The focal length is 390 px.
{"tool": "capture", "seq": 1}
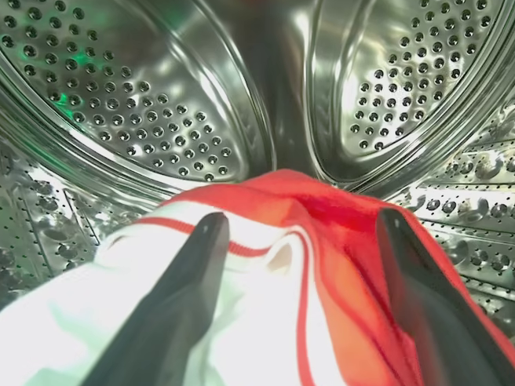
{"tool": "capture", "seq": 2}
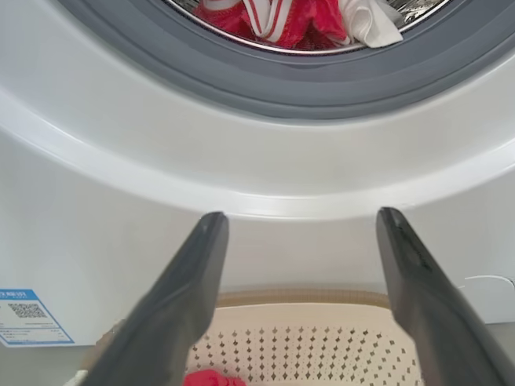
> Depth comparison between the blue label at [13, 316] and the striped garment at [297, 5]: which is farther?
The blue label.
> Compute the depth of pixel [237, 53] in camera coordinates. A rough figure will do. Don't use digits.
Twenty-three centimetres.
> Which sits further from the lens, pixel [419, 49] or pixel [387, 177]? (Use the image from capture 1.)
Pixel [387, 177].
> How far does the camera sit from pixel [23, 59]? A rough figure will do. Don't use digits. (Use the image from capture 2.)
Twenty-one centimetres.
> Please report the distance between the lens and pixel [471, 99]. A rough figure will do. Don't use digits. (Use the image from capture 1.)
Thirty-two centimetres.
